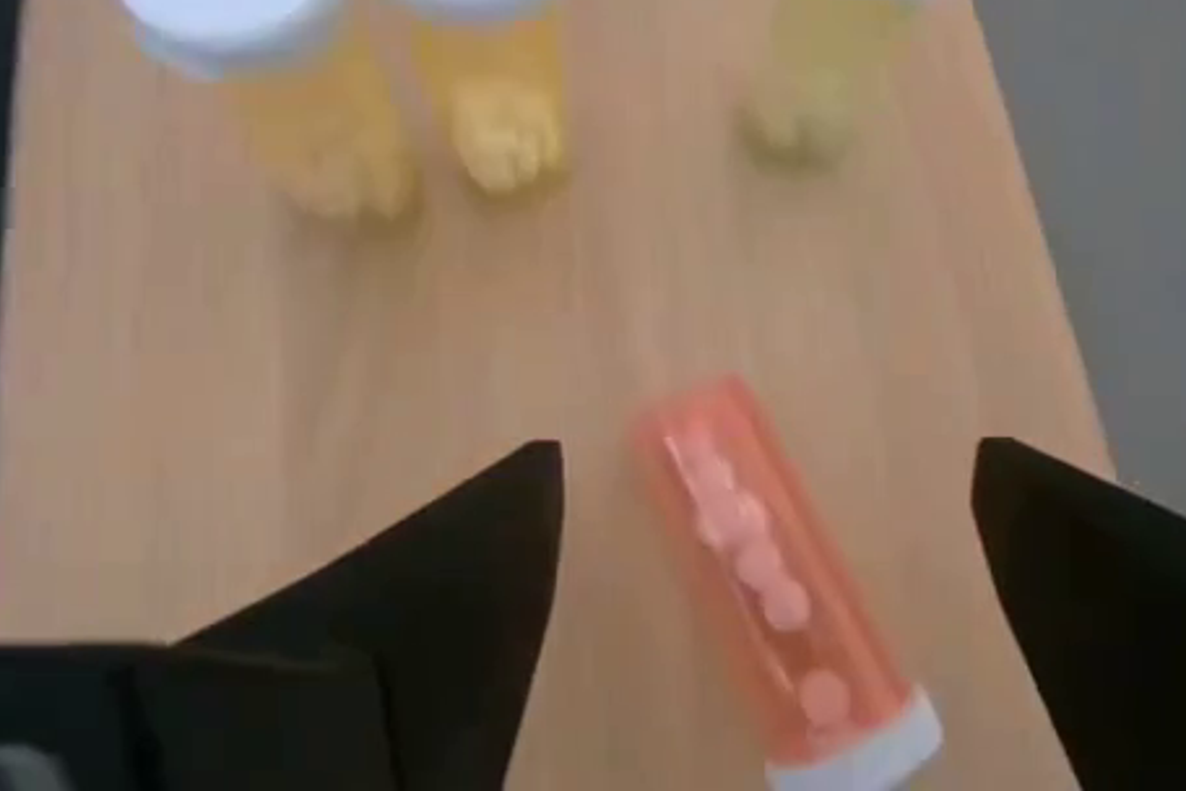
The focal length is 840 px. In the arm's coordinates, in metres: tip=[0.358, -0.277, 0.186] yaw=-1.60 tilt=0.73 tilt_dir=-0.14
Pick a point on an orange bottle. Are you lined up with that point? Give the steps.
Orange bottle: pixel (776, 597)
Where the gripper would land if lowered straight down: (719, 520)
Gap right in the picture ~ 0.009 m
Gap up in the picture ~ -0.014 m
Picture right, in the arm's axes = (cos(yaw), sin(yaw)) = (cos(-1.60), sin(-1.60)) = (-0.029, -1.000)
Picture up, in the arm's axes = (-sin(yaw), cos(yaw)) = (1.000, -0.029)
Move = gap right * picture right + gap up * picture up = 0.009 * (-0.029, -1.000) + (-0.014) * (1.000, -0.029) = (-0.014, -0.009) m
Target = tip + move = (0.358, -0.277) + (-0.014, -0.009) = (0.344, -0.286) m
Length of the move = sqrt((-0.014)**2 + (-0.009)**2) = 0.017 m
Lined up (within 0.02 m)? 0.017 < 0.02, so yes
